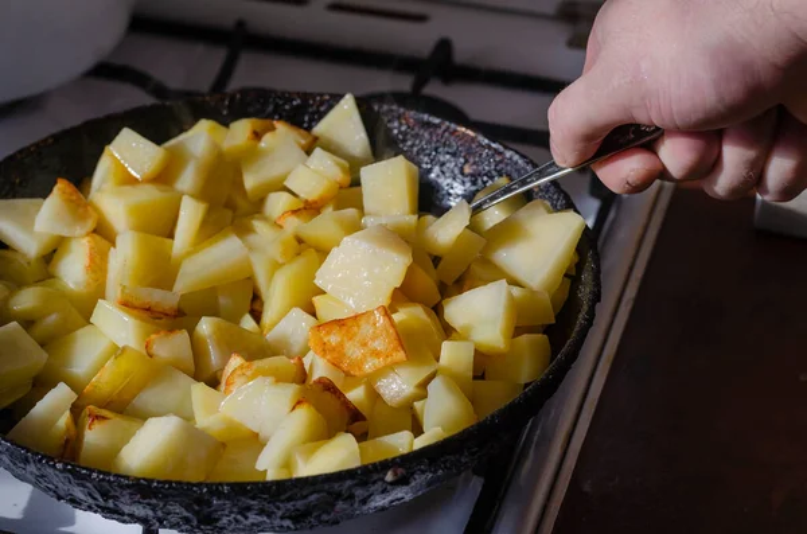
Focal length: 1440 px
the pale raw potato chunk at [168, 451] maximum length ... 1.5 inches
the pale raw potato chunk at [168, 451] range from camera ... 20.2 inches
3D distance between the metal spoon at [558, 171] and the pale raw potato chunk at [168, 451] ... 7.6 inches
